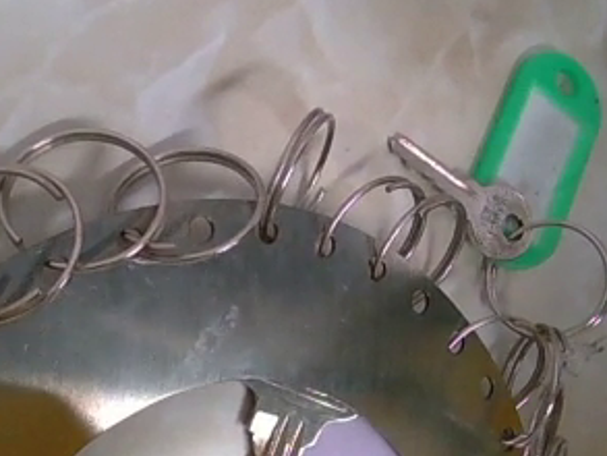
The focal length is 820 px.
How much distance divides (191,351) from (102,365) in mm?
15

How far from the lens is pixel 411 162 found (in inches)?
6.13

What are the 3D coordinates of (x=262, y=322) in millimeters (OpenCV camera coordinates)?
(-7, 15, 130)

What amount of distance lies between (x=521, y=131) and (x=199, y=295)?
82 millimetres

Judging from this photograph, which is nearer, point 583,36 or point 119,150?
point 119,150

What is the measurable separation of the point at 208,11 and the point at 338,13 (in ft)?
0.088

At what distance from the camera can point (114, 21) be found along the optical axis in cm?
12.3

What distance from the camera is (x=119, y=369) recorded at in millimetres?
118

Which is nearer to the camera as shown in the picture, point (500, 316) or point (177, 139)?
point (177, 139)

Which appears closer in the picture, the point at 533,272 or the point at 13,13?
the point at 13,13

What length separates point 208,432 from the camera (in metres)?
0.128

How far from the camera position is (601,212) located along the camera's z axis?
187 millimetres

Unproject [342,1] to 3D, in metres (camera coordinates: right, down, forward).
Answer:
(0.007, -0.041, 0.149)

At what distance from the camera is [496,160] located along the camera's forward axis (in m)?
0.168

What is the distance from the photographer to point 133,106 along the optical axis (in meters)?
0.124

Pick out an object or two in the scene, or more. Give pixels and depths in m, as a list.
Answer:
- green tag (537,146): 0.175 m

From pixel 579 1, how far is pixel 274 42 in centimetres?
8.2

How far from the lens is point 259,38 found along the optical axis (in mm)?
138
